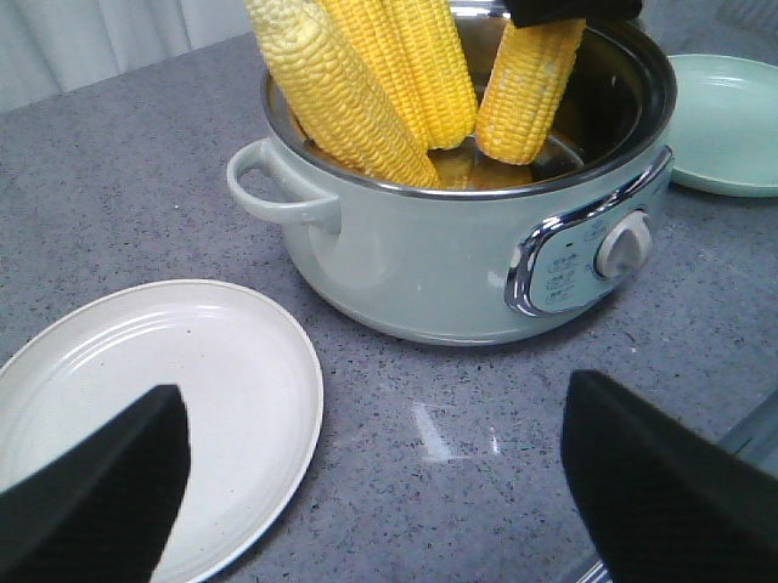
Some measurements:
How far does the pale plate located at (241, 361) sit from the gripper fingertips? Measure in metres. Roughly is fine. Use a full sentence. Measured at the fingertips, my distance to the pale plate located at (241, 361) is 0.27m.
